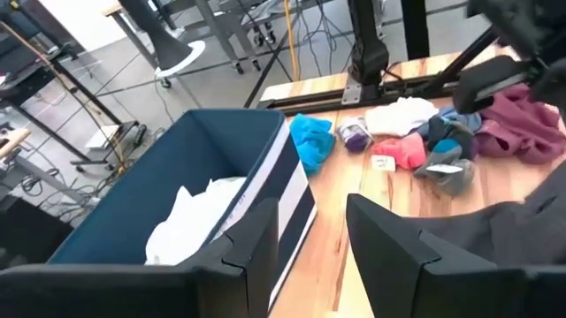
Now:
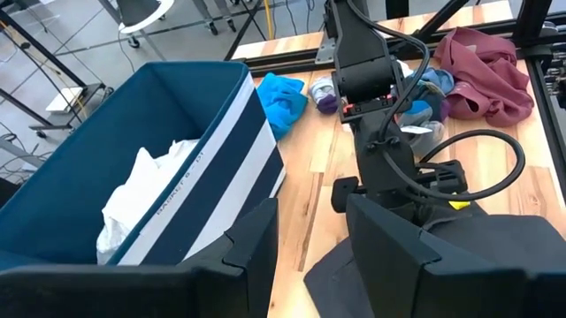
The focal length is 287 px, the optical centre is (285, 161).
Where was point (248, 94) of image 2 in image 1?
[285, 137]
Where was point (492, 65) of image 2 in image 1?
[519, 103]
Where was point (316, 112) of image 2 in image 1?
[344, 151]
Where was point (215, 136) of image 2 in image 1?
[256, 178]
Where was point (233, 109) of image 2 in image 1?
[272, 153]
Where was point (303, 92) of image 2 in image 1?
[331, 131]
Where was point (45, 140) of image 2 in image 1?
[83, 174]
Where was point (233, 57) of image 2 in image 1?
[262, 99]
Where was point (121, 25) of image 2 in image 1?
[157, 69]
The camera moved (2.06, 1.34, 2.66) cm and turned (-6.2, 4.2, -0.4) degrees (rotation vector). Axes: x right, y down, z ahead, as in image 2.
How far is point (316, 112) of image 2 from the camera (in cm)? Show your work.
In image 1: (344, 151)
Lens distortion: small
With the camera's turn undone = (344, 151) rotated by (6.2, -4.2, 0.4) degrees = (323, 120)
Disparity in y = 120 - 112 = 8 px, too small to triangulate
Depth by eye ≈ 68.2 cm
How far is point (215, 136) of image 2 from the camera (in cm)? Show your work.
In image 1: (256, 178)
Lens distortion: small
With the camera's turn undone = (256, 178) rotated by (6.2, -4.2, 0.4) degrees = (235, 147)
Disparity in x = 235 - 215 = 20 px
Pixels from centre = 235 - 285 = -50 px
Depth = (focal length · move right - pixels from centre · move ahead) / disparity = (287 · 2.06 - (-50) · 2.66) / 20 = (591.22 - (-133)) / 20 = 724.22 / 20 = 36.2 cm
